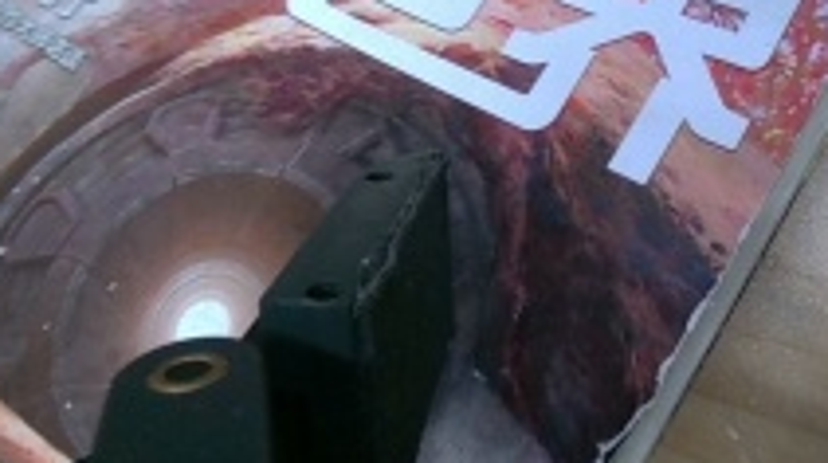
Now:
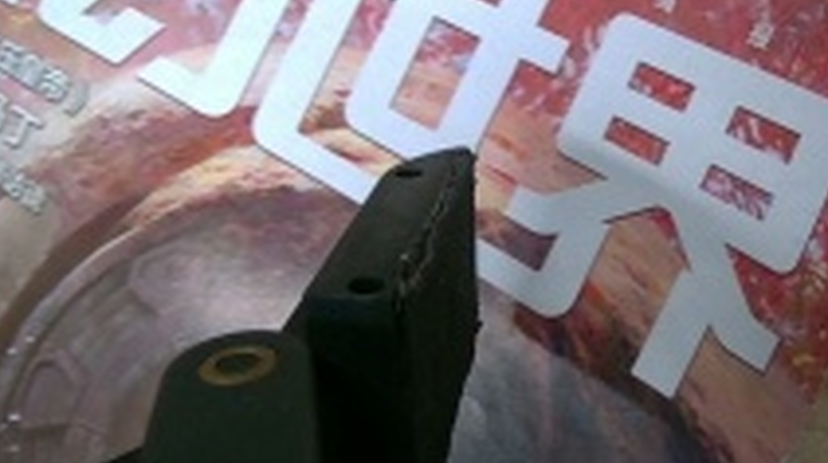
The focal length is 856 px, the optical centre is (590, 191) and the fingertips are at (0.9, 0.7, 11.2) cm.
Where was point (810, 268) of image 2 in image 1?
[780, 62]
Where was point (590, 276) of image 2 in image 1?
[574, 93]
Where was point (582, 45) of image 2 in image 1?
out of view
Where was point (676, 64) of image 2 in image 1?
out of view
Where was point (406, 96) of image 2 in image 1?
out of view
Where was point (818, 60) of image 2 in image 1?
out of view
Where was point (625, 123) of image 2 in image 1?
out of view
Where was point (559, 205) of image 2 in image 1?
[550, 40]
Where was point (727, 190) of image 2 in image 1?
[706, 13]
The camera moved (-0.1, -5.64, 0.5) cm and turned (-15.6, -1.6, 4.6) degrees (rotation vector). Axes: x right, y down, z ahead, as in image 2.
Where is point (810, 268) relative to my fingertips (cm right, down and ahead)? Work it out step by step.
Match in image 1: (780, 62)
Lens distortion: small
Without the rotation = (780, 62) rotated by (15.6, 1.6, -4.6) degrees = (801, -213)
Disparity in y = -213 - 268 = -481 px
Pixels from centre = -213 - 191 = -404 px
Depth = (focal length · move down - pixels from centre · move ahead) / disparity = (856 · (-5.64) - (-404) · 0.5) / (-481) = (-4827.84 - (-202)) / (-481) = -4625.84 / (-481) = 9.6 cm
Right of the camera = (x - centre x) · depth / focal length = (810 - 590) · 9.6 / 856 = 2.5 cm
Down from the camera = (y - centre y) · depth / focal length = (268 - 191) · 9.6 / 856 = 0.9 cm
Offset = (right, down, depth) - fingertips = (2.5, 0.9, 9.6) - (0.9, 0.7, 11.2) = (1.6, 0.2, -1.6) cm
Between the fingers? yes
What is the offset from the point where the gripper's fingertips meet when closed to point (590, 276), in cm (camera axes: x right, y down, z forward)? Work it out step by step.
Match in image 1: (574, 93)
Lens distortion: small
Without the rotation = (574, 93) rotated by (15.6, 1.6, -4.6) degrees = (580, -156)
Disparity in y = -156 - 276 = -432 px
Pixels from centre = -156 - 191 = -347 px
Depth = (focal length · move down - pixels from centre · move ahead) / disparity = (856 · (-5.64) - (-347) · 0.5) / (-432) = (-4827.84 - (-173.5)) / (-432) = -4654.34 / (-432) = 10.8 cm
Right of the camera = (x - centre x) · depth / focal length = (590 - 590) · 10.8 / 856 = 0.0 cm
Down from the camera = (y - centre y) · depth / focal length = (276 - 191) · 10.8 / 856 = 1.1 cm
Offset = (right, down, depth) - fingertips = (0.0, 1.1, 10.8) - (0.9, 0.7, 11.2) = (-0.9, 0.4, -0.4) cm
Between the fingers? yes
